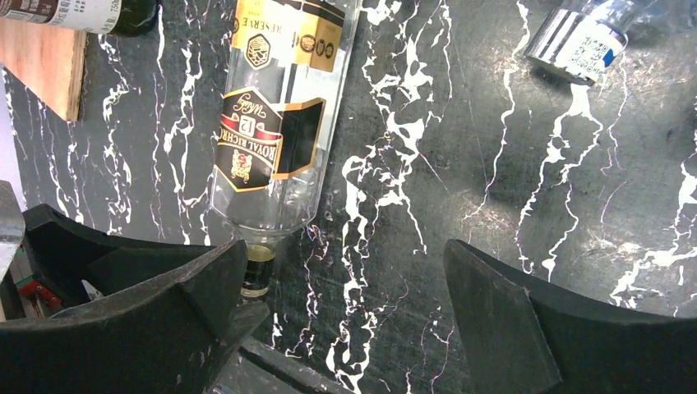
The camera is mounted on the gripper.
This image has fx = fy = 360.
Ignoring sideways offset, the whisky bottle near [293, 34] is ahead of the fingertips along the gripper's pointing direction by 12.2 cm.
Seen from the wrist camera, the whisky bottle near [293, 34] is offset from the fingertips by 2.8 cm to the left.
